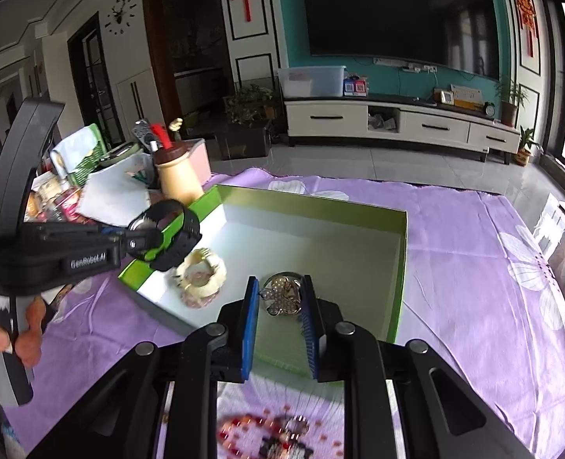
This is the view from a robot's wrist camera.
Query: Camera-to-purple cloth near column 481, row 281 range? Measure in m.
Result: 0.24
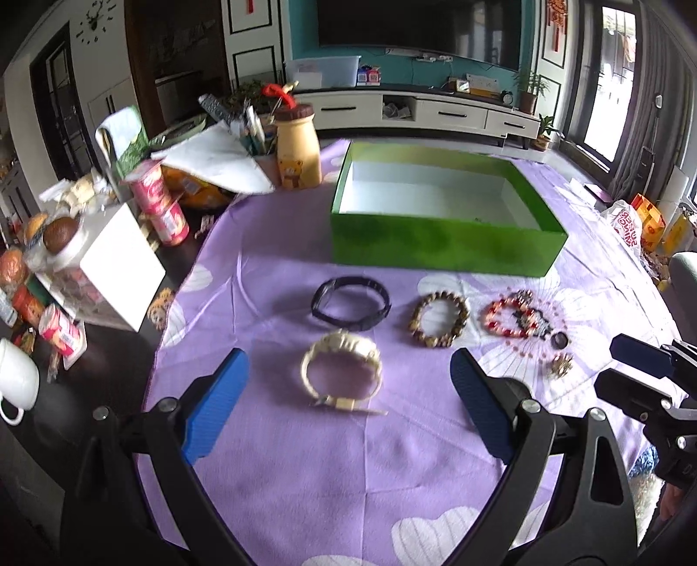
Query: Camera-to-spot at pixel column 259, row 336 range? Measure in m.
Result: 0.24
